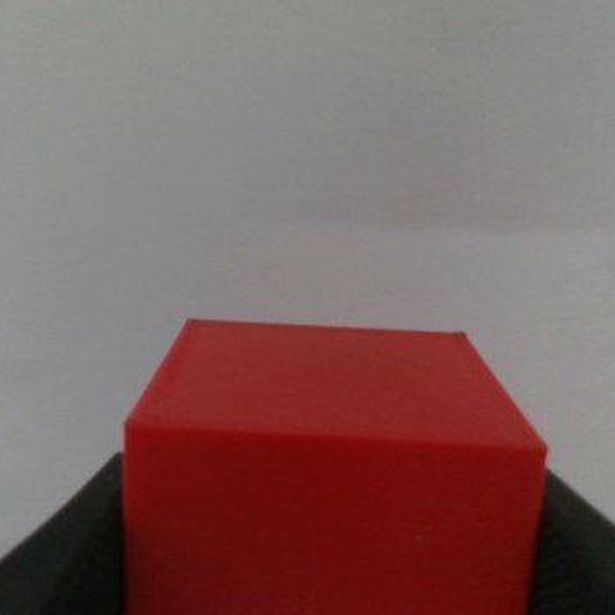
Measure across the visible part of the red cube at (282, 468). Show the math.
Actual size: about 5.3 cm
Edges: (125, 468), (544, 468)
Apparent size = 544 - 125 = 419 px
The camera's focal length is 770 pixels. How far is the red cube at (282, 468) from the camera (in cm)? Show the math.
Depth = focal length * actual size / apparent size = 770 * 5.3 / 419 = 9.7 cm
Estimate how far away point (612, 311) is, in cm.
20.7
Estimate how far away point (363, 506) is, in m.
0.099
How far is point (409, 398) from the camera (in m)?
0.110
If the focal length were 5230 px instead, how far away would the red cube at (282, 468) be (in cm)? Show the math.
Depth = focal length * actual size / apparent size = 5230 * 5.3 / 419 = 66.2 cm
